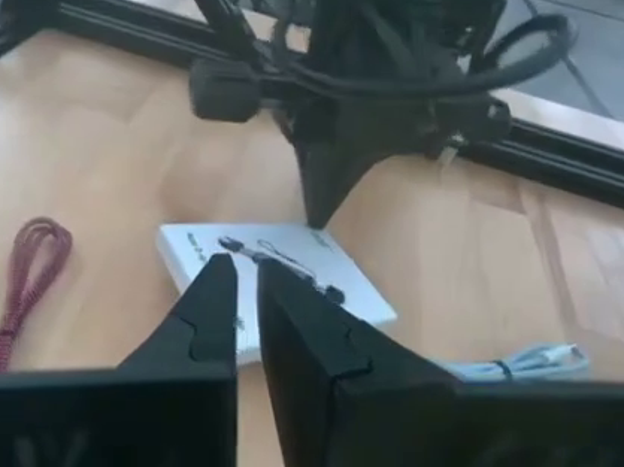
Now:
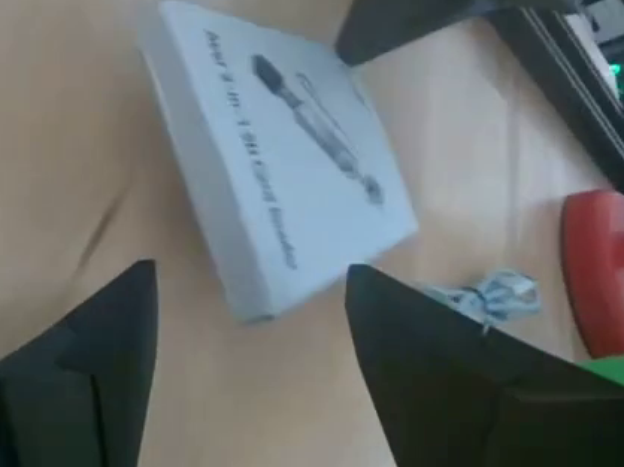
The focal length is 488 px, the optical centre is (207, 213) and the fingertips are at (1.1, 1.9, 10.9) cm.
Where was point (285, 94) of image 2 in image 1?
[244, 251]
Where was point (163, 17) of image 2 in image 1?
[163, 232]
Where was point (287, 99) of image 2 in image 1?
[246, 253]
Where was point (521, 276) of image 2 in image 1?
[564, 344]
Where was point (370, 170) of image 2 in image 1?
[330, 282]
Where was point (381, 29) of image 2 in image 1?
[319, 202]
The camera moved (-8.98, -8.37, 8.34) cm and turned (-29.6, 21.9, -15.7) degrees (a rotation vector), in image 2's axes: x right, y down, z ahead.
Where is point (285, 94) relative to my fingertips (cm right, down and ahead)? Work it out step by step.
Same point in image 1: (244, 251)
Lens distortion: small
With the camera's turn undone = (244, 251) rotated by (29.6, -21.9, 15.7) degrees = (70, -40)
Parallax in x = 70 - 285 = -215 px
Pixels from centre = 70 - 207 = -137 px
Depth = (focal length * move right - pixels from centre * move ahead) / parallax = (488 * (-8.98) - (-137) * 8.34) / (-215) = (-4382.24 - (-1142.58)) / (-215) = -3239.66 / (-215) = 15.1 cm
Right of the camera = (x - centre x) * depth / focal length = (285 - 207) * 15.1 / 488 = 2.4 cm
Down from the camera = (y - centre y) * depth / focal length = (94 - 213) * 15.1 / 488 = -3.7 cm
From the fingertips = (right, down, depth) - fingertips = (2.4, -3.7, 15.1) - (1.1, 1.9, 10.9) = (1.3, -5.6, 4.2) cm
Would closing now pinch that exact spot? no
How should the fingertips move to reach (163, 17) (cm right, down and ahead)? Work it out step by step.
Same point in image 1: (163, 232)
Lens distortion: small
With the camera's turn undone = (163, 232) rotated by (29.6, -21.9, 15.7) degrees = (-29, -104)
Parallax in x = -29 - 163 = -192 px
Pixels from centre = -29 - 207 = -236 px
Depth = (focal length * move right - pixels from centre * move ahead) / parallax = (488 * (-8.98) - (-236) * 8.34) / (-192) = (-4382.24 - (-1968.24)) / (-192) = -2414 / (-192) = 12.6 cm
Right of the camera = (x - centre x) * depth / focal length = (163 - 207) * 12.6 / 488 = -1.1 cm
Down from the camera = (y - centre y) * depth / focal length = (17 - 213) * 12.6 / 488 = -5.1 cm
From the fingertips = (right, down, depth) - fingertips = (-1.1, -5.1, 12.6) - (1.1, 1.9, 10.9) = (-2.2, -7.0, 1.7) cm
Would closing now pinch that exact spot? no
